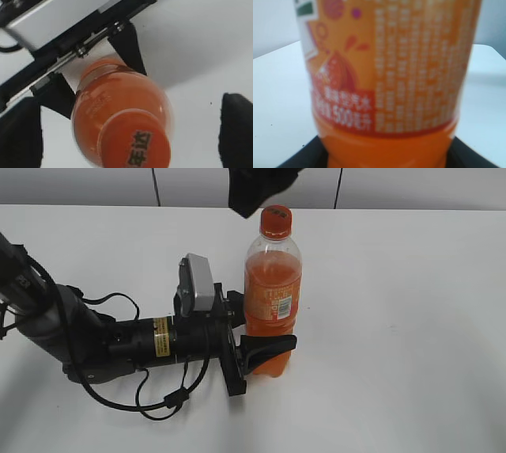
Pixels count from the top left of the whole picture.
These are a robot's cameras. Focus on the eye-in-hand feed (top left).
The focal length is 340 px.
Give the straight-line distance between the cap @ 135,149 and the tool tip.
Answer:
I'd put it at 1.6 centimeters.
